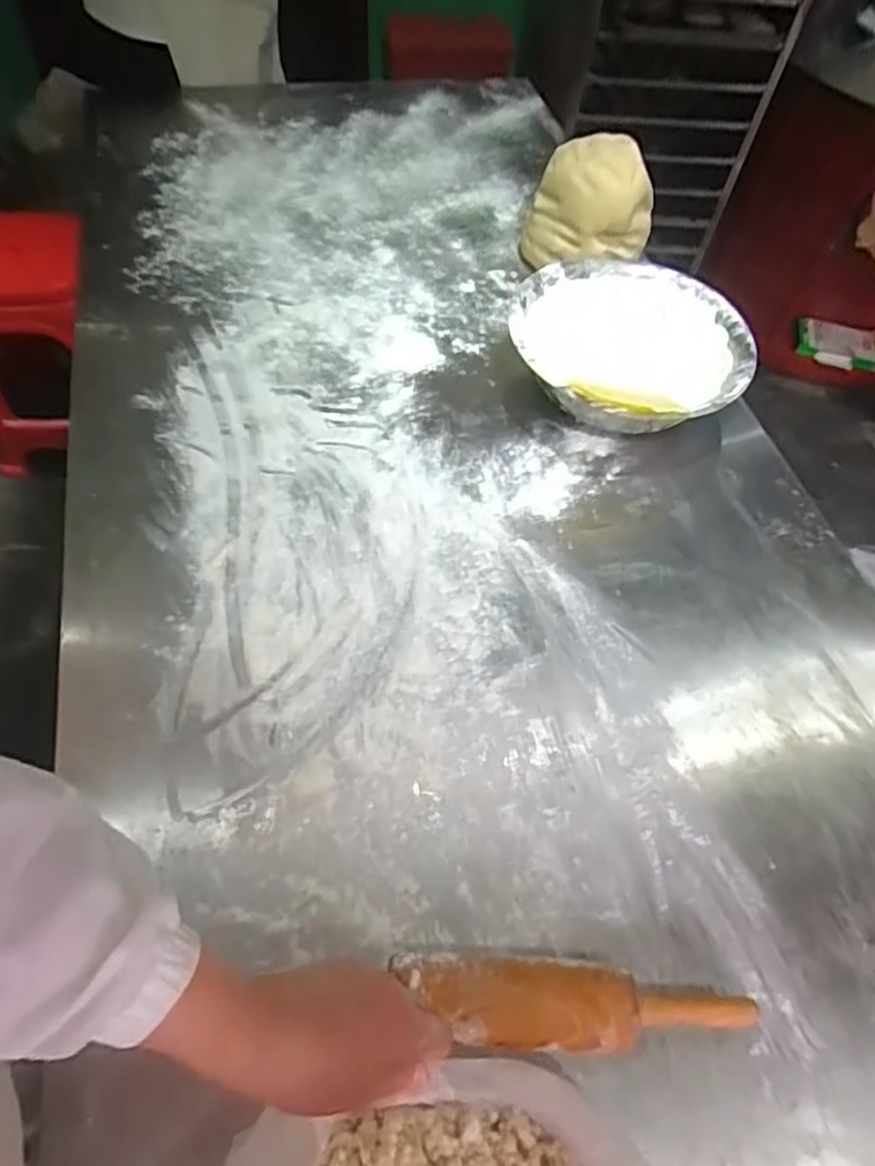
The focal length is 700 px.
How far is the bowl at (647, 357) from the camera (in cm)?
83.9
